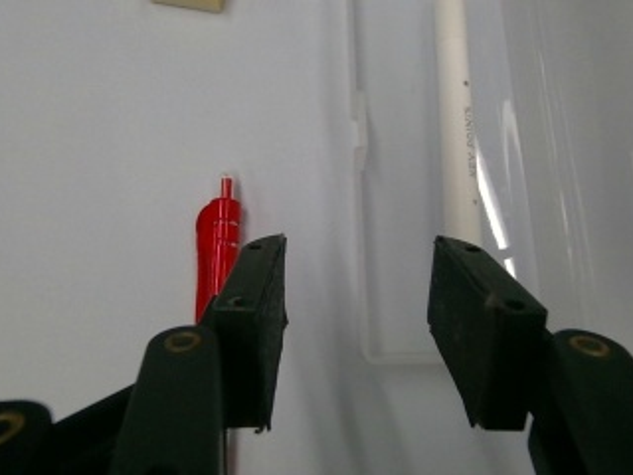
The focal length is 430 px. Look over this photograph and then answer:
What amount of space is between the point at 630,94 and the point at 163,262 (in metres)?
0.20

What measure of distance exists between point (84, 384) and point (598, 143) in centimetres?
21.6

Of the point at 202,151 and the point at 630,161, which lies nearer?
the point at 630,161

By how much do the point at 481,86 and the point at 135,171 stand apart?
5.67 inches

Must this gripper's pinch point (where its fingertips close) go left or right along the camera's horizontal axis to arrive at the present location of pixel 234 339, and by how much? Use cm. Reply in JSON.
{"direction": "left", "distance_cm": 2.2}

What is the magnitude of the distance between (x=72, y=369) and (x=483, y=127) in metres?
0.18

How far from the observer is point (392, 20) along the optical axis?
0.18 meters

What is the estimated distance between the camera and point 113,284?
0.16 m

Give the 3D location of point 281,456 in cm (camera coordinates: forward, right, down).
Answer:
(14.7, -1.2, 7.5)

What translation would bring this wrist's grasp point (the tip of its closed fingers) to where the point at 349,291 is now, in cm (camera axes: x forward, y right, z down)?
(4.6, 0.3, 1.4)

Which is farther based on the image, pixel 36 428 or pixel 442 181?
pixel 442 181

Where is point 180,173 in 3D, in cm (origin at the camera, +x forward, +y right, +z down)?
(16.9, -5.3, -2.5)

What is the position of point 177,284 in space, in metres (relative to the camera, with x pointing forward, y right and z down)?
(0.160, -0.052, 0.017)

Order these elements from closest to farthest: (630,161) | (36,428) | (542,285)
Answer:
1. (36,428)
2. (630,161)
3. (542,285)

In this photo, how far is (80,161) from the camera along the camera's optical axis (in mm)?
170

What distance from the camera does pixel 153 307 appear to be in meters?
0.16

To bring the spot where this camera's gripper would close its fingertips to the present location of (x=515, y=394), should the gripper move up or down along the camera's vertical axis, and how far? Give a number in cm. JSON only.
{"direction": "down", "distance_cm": 2.0}

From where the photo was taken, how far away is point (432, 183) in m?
0.17

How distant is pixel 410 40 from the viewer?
0.594 ft

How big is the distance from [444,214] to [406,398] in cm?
6.7

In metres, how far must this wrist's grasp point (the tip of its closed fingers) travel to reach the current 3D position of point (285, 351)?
0.06

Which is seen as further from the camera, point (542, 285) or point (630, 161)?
point (542, 285)

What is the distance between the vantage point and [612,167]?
0.553 ft

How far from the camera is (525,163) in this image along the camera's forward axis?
0.554 feet

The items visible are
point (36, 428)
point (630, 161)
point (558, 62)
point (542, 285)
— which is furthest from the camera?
point (558, 62)

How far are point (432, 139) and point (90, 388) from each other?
15.8 cm

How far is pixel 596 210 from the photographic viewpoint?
16.5cm
